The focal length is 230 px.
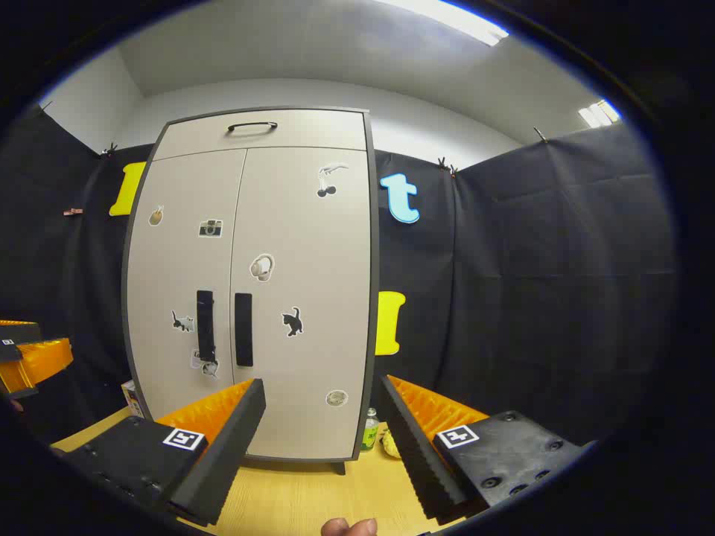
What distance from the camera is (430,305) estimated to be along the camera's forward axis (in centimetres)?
92.2

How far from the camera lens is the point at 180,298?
12.94 inches

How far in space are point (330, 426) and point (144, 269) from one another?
22.33 inches

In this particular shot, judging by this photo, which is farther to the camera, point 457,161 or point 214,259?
point 457,161

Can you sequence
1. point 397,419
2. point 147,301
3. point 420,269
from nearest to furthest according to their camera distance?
point 397,419 < point 147,301 < point 420,269

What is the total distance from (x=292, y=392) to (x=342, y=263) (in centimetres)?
29.6

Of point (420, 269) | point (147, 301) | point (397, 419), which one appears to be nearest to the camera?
point (397, 419)

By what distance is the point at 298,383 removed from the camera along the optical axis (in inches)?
14.13

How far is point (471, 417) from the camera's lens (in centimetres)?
7.3

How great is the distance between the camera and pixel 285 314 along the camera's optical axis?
1.208 feet

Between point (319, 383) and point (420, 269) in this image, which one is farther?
point (420, 269)

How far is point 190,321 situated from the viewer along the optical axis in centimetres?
32.8

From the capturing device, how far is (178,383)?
1.002 feet

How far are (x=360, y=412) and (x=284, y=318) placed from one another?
0.912 feet

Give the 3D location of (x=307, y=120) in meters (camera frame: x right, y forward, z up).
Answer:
(-0.091, 0.400, 0.397)

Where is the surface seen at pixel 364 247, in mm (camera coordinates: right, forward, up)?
(13, 402, 41)

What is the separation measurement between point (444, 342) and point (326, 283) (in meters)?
0.76

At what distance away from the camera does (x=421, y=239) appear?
0.95 meters

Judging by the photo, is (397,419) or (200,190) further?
(200,190)

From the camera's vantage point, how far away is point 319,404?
36.2cm

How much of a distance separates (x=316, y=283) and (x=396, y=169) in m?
0.85

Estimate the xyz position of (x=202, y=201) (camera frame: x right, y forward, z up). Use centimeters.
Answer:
(-30.0, 35.1, 16.3)

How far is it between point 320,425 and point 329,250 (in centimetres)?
41.2
